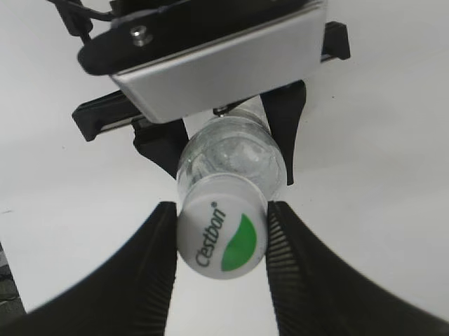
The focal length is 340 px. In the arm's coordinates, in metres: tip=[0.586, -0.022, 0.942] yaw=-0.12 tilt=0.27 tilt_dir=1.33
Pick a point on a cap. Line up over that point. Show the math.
Cap: at (221, 236)
Where the gripper would land: (223, 227)
Gap right in the picture ≈ -0.001 m
Gap up in the picture ≈ -0.001 m
Picture right, in the arm's axes = (cos(yaw), sin(yaw)) = (cos(-0.12), sin(-0.12)) = (0.993, -0.120)
Picture up, in the arm's axes = (-sin(yaw), cos(yaw)) = (0.120, 0.993)
Move = gap right × picture right + gap up × picture up = -0.001 × (0.993, -0.120) + (-0.001) × (0.120, 0.993) = (-0.001, -0.001) m
Goal = tip + move = (0.586, -0.022) + (-0.001, -0.001) = (0.585, -0.023) m
Length of the move = √((-0.001)² + (-0.001)²) = 0.001 m
Already lined up (within 0.02 m)? 0.001 < 0.02, so yes
